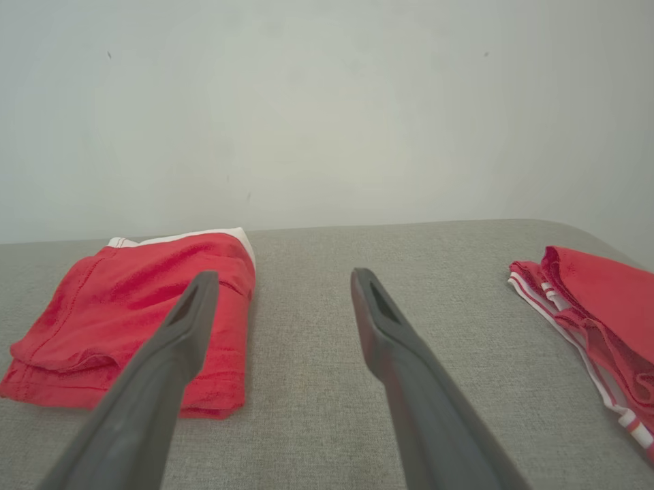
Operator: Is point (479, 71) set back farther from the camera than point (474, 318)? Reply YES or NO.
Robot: YES
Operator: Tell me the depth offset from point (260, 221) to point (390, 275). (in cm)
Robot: -29.6 centimetres
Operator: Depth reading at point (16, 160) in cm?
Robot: 57.4 centimetres
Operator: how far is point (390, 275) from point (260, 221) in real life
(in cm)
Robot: 36.1 centimetres
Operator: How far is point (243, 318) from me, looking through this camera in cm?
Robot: 24.1 centimetres
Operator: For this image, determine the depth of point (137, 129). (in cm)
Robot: 56.4 centimetres
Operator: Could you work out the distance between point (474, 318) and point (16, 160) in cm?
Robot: 78.8 centimetres
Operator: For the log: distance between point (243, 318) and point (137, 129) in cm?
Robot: 48.8 centimetres
